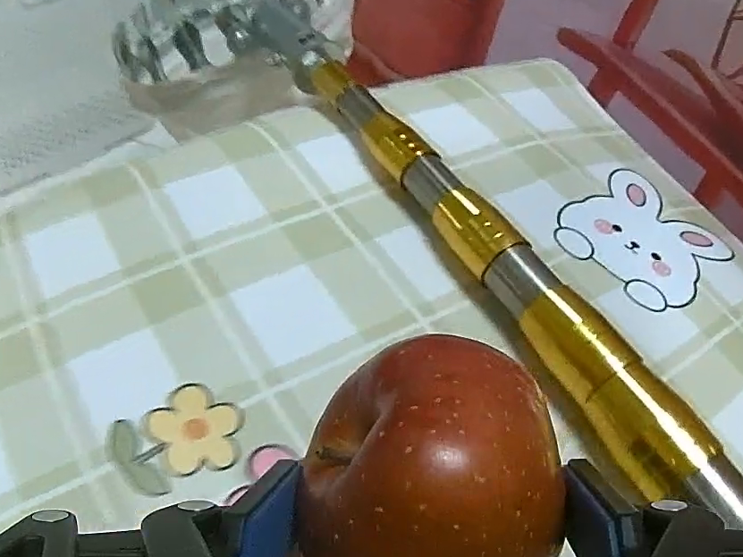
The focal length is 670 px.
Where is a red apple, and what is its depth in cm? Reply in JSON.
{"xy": [432, 481], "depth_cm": 10.7}
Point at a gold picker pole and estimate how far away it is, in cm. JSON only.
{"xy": [464, 222], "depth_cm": 25.2}
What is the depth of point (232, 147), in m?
0.282
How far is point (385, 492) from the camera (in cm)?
10.8
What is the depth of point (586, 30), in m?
0.502
